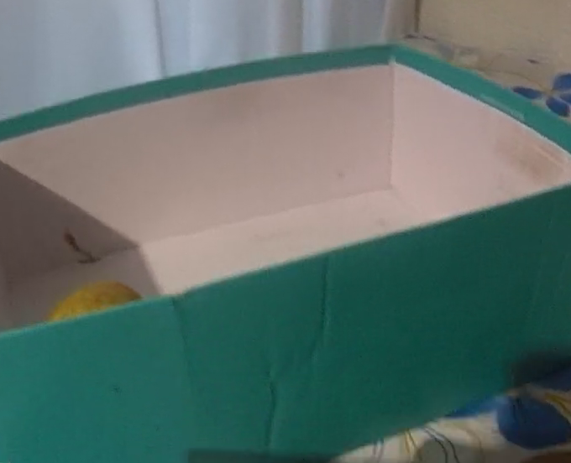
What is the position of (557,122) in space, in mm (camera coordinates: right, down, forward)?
(138, -57, 294)

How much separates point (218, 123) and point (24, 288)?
0.158m

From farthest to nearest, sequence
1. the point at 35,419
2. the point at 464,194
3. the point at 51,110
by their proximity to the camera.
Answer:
the point at 464,194 > the point at 51,110 > the point at 35,419

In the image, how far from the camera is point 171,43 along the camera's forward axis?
0.525m

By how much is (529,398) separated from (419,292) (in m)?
0.109

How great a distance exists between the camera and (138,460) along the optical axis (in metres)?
0.208

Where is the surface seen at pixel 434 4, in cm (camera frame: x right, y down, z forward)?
(20.5, -30.0, 77.9)

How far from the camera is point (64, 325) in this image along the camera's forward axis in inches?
6.66

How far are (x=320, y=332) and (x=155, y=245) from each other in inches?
8.41

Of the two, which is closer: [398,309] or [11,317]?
[398,309]

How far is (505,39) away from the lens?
73.3cm

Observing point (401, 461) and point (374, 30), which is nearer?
point (401, 461)

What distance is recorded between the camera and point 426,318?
229 millimetres

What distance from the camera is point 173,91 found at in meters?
0.365

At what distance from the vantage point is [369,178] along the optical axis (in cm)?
44.8

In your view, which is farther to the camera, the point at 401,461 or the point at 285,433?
the point at 401,461

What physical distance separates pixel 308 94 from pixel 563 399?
237 mm

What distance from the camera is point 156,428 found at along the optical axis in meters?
0.203

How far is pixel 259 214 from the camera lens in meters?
0.425

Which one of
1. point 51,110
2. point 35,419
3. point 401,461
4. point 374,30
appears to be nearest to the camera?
point 35,419

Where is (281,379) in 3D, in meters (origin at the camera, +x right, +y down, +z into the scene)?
(-0.001, 0.051, 0.214)

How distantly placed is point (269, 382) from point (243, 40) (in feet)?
1.445

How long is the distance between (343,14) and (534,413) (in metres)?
0.525
